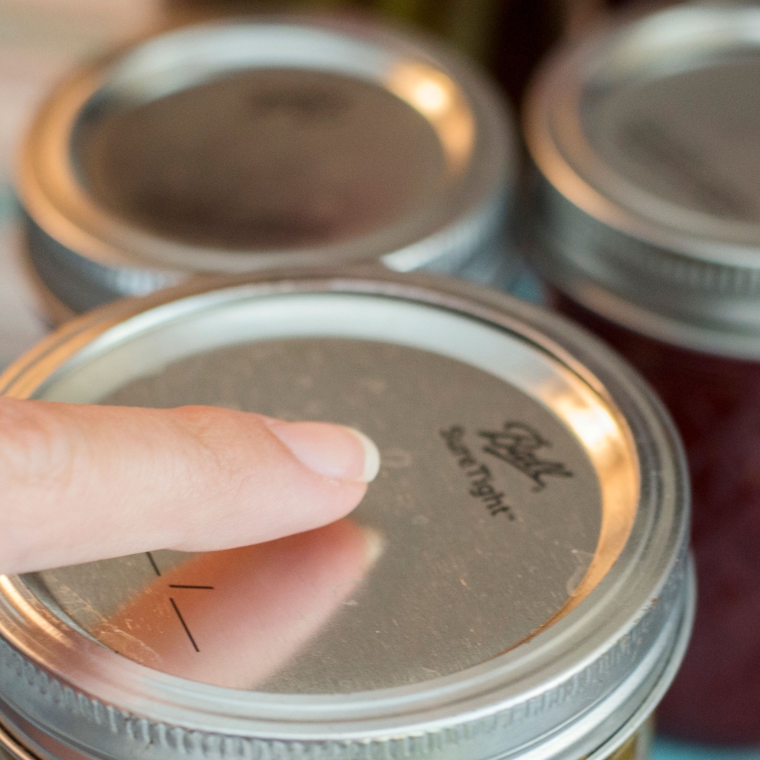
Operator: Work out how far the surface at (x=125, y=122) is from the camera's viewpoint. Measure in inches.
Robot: Depth: 10.2 inches.
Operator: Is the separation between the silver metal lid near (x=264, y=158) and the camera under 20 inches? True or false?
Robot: True
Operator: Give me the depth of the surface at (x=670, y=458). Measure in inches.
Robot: About 7.2 inches from the camera.
